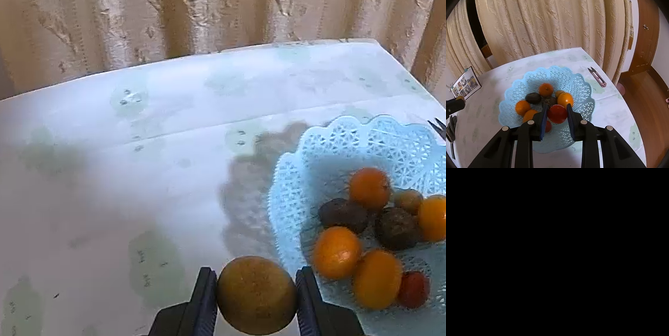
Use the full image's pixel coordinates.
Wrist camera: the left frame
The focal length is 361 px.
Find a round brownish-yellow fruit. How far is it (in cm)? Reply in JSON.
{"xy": [256, 295], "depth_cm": 11.0}
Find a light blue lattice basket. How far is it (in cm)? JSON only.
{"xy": [383, 144], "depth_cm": 32.4}
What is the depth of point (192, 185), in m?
0.322
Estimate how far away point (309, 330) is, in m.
0.091
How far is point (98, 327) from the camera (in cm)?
23.5
